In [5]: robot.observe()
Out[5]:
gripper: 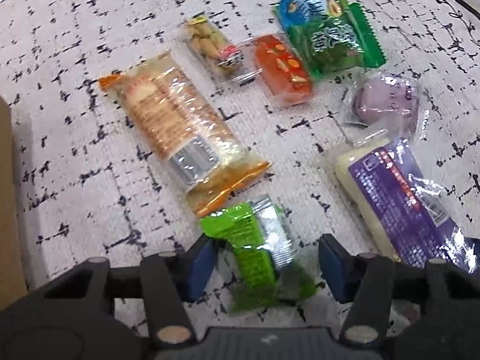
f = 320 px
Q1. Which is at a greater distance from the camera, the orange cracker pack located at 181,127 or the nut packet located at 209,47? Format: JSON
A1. {"value": "nut packet"}

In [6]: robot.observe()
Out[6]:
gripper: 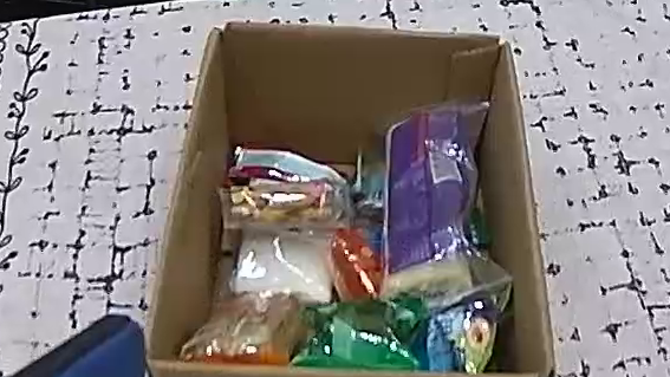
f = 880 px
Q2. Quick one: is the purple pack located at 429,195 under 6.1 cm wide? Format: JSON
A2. {"value": true}

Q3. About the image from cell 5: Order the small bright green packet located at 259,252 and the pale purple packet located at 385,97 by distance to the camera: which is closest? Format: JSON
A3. {"value": "small bright green packet"}

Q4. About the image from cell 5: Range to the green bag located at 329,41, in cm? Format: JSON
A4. {"value_cm": 19.1}

